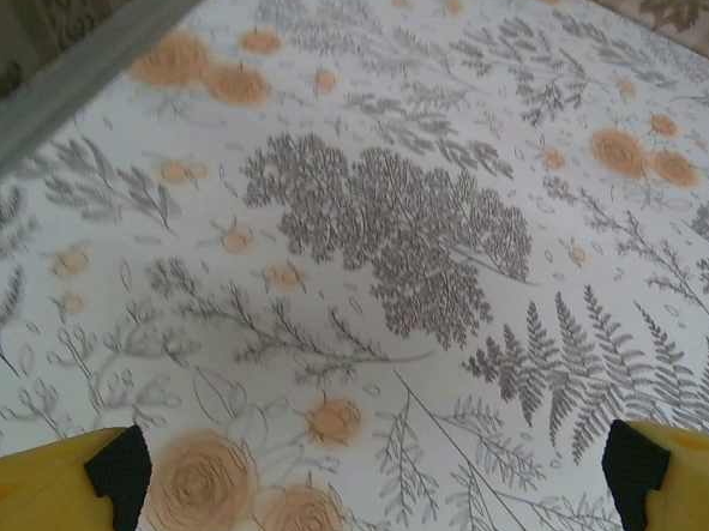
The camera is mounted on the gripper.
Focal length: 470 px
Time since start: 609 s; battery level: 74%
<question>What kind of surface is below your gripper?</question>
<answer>A flat, pale surface with a printed design</answer>
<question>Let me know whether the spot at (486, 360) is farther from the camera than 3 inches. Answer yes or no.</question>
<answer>Yes.</answer>
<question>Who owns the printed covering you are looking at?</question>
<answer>Can't tell from the photo</answer>
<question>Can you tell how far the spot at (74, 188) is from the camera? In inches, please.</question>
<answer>8.5</answer>
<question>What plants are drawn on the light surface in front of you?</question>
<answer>It shows grey sprigs and fern-like leaves, along with orange flowers.</answer>
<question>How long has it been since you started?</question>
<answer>609 s</answer>
